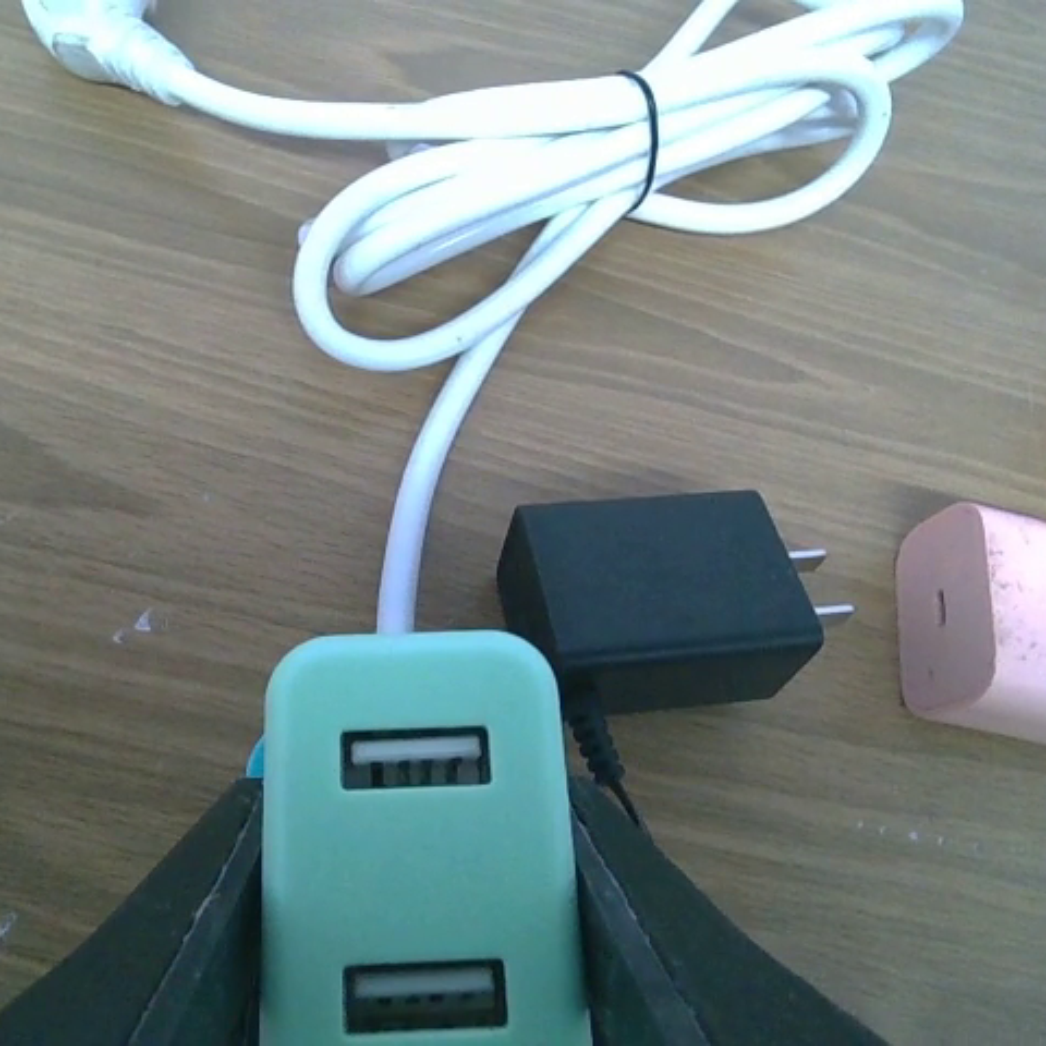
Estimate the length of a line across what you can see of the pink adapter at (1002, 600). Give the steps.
True span: about 4.3 cm
Opposite edges: (1002, 511), (1002, 733)
Span in the image = 733 - 511 = 222 px
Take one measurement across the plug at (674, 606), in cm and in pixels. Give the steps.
True span: about 3.8 cm
Opposite edges: (663, 498), (686, 706)
Span in the image = sqrt((686 - 663)^2 + (706 - 498)^2) = 209 px
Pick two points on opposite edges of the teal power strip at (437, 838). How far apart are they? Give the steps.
True span: about 2.6 cm
Opposite edges: (264, 838), (569, 838)
Span in the image = 569 - 264 = 305 px
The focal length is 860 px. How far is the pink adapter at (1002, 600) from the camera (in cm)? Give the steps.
Depth = focal length * true span / span in the image = 860 * 4.3 / 222 = 16.7 cm
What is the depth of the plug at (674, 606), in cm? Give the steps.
Depth = focal length * true span / span in the image = 860 * 3.8 / 209 = 15.6 cm
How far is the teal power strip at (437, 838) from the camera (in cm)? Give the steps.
Depth = focal length * true span / span in the image = 860 * 2.6 / 305 = 7.3 cm
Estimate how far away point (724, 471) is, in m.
0.19
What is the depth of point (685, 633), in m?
0.14
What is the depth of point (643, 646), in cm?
14.1
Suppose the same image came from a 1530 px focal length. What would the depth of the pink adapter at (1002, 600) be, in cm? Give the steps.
Depth = focal length * true span / span in the image = 1530 * 4.3 / 222 = 29.6 cm
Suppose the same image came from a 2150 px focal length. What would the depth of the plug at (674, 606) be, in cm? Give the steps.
Depth = focal length * true span / span in the image = 2150 * 3.8 / 209 = 39.1 cm
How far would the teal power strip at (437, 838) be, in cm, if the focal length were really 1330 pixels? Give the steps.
Depth = focal length * true span / span in the image = 1330 * 2.6 / 305 = 11.3 cm
